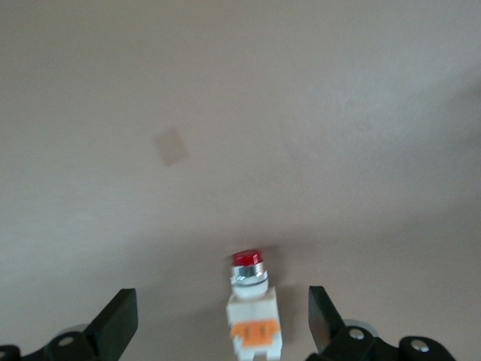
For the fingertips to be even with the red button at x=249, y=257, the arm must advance 61 mm.
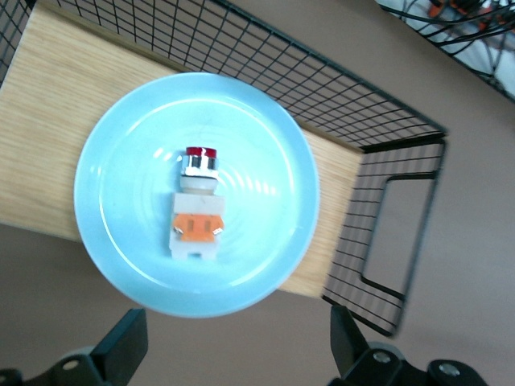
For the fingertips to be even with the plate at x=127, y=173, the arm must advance 70 mm.
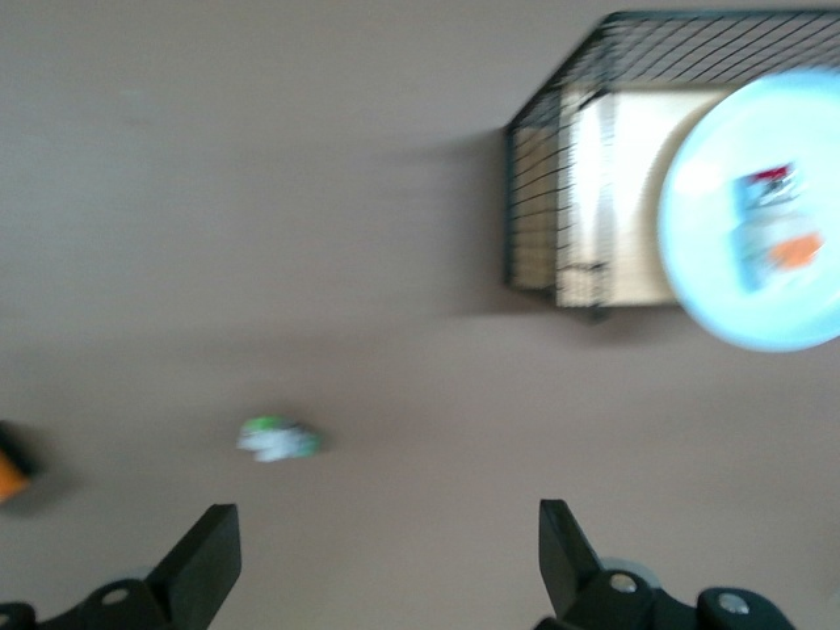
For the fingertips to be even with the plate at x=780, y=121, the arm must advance 192 mm.
